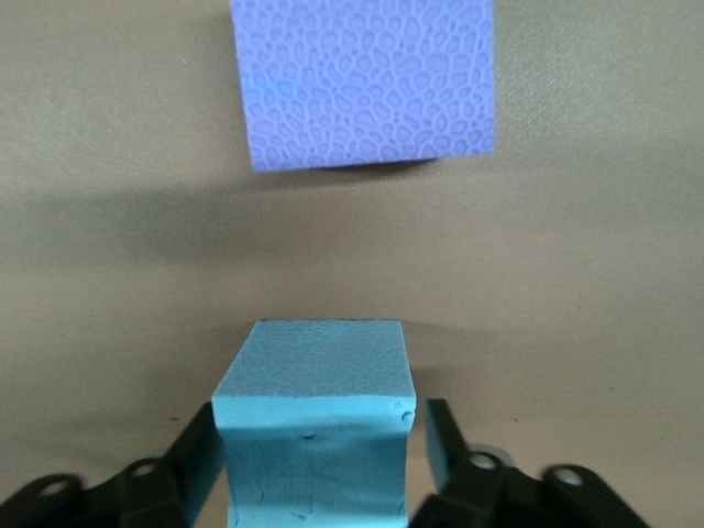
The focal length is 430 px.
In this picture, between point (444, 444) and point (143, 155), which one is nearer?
point (444, 444)

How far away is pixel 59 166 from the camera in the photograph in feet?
0.524

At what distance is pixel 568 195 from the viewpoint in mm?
159

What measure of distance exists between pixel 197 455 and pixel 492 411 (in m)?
0.120

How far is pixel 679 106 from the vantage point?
15.1 centimetres

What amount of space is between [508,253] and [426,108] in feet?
0.280

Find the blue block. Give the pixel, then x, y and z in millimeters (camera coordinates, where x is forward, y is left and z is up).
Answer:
(314,422), at (121, 12, -45)

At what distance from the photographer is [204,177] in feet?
0.522

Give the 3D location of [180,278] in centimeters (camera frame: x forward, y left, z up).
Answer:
(17.0, 7.0, -0.5)

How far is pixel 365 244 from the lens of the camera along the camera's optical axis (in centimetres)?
16.5

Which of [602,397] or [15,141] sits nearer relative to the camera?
[15,141]

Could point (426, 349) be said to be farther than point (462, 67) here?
Yes

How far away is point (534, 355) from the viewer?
0.578 ft

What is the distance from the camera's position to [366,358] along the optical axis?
141 mm

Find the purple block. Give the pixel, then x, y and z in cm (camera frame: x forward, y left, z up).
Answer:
(364,83), at (9.9, -0.2, 4.2)

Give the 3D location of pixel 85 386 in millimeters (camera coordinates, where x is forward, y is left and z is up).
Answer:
(183, 117, -53)

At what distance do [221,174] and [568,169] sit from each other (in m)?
0.129

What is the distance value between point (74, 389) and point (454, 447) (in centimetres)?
16.3

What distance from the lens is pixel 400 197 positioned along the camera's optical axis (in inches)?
6.31
